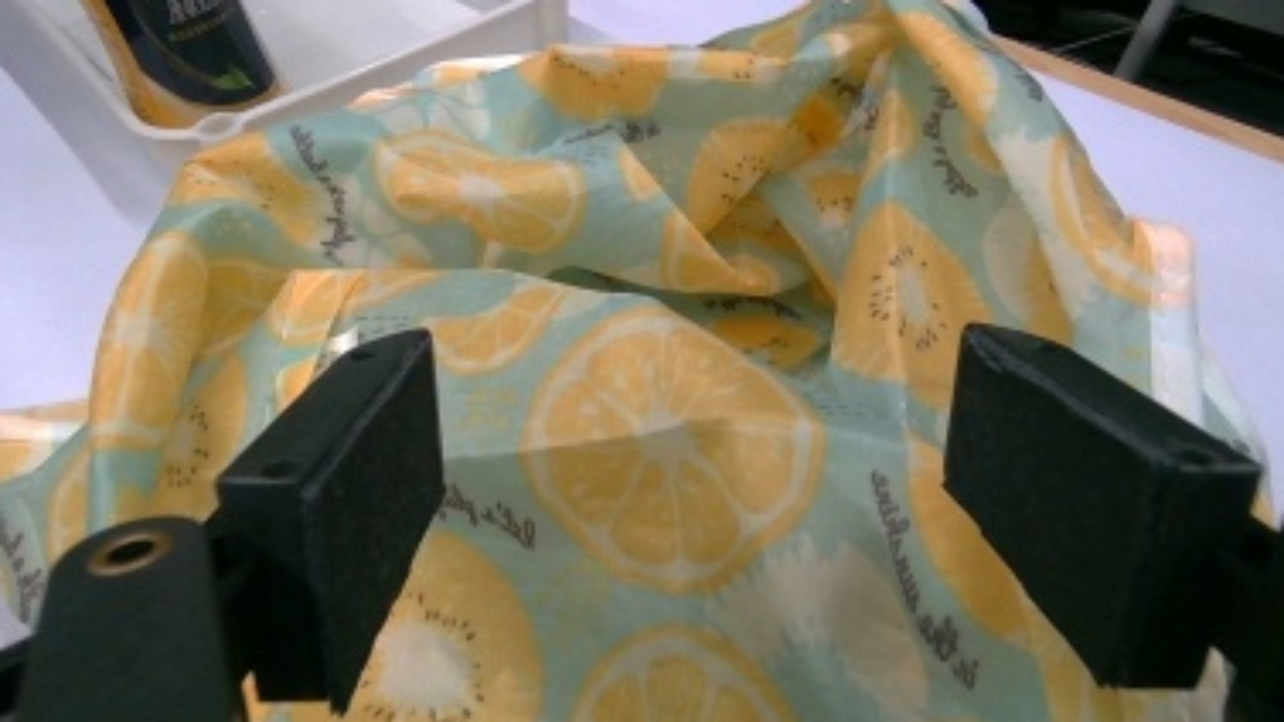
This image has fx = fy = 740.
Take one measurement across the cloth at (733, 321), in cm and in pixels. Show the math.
Real size ≈ 20.7 cm
Edge pixels: (107, 321), (1197, 321)
Size in the image = 1197 - 107 = 1090 px
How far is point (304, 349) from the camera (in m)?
0.157
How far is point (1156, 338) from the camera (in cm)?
12.8
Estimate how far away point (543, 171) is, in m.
0.195
